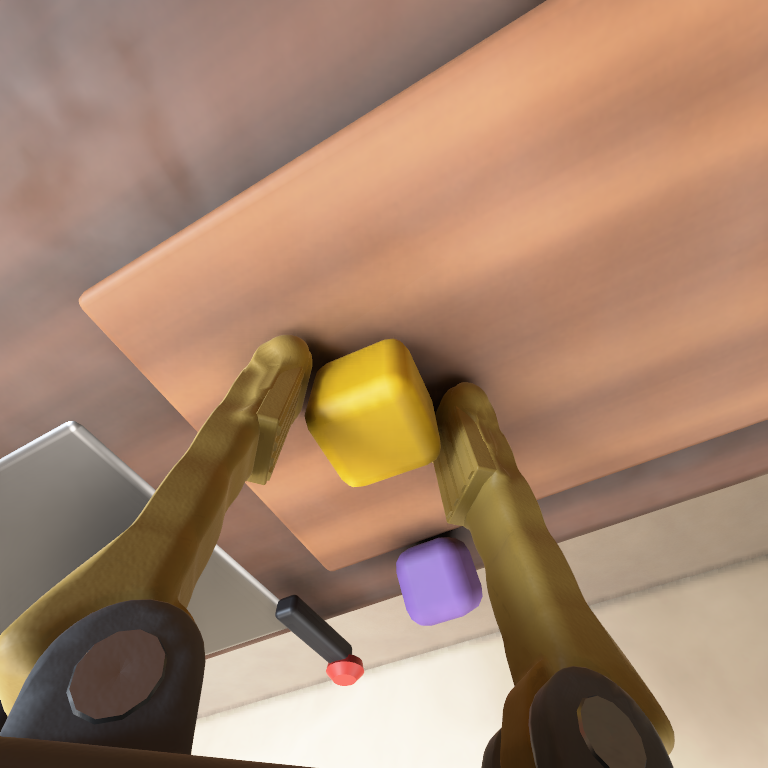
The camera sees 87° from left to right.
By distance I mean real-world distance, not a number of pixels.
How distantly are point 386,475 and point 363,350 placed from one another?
0.038m

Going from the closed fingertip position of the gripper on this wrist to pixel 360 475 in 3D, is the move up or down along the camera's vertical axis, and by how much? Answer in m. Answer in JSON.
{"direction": "down", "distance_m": 0.021}

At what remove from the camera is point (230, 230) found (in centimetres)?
11.2

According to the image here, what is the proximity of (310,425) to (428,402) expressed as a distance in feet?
0.119

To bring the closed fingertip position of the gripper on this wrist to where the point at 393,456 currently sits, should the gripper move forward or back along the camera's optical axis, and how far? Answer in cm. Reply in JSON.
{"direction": "back", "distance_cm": 2.4}

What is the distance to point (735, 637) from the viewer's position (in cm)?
129.3

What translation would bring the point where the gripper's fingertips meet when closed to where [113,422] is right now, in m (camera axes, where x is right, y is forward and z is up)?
(-0.100, 0.020, -0.009)

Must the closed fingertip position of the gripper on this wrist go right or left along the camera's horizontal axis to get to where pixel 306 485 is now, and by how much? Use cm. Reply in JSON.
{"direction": "left", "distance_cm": 2.7}

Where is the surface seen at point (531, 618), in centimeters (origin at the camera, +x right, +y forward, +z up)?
(2.8, 7.6, -4.4)

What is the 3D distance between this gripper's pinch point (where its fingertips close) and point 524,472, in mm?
69

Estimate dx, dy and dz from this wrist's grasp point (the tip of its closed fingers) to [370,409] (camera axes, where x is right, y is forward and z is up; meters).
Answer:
(0.001, -0.032, -0.001)

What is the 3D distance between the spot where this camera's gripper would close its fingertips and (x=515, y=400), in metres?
0.050

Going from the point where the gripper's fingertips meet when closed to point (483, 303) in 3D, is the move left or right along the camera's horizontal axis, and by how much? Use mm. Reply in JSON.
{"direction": "right", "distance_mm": 34}

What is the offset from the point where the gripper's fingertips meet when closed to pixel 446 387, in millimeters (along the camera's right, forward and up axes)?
(25, 2, 4)

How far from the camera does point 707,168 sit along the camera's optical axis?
106 mm

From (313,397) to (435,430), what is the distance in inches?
1.39

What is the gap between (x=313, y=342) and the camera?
0.424 ft

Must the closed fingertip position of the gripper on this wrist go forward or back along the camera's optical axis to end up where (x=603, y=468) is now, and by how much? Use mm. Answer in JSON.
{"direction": "forward", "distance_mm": 22}

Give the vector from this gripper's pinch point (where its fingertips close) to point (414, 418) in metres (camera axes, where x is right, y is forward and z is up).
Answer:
(0.012, -0.029, -0.004)

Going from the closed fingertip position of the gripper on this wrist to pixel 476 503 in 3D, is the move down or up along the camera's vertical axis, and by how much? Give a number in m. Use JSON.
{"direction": "down", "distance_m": 0.026}
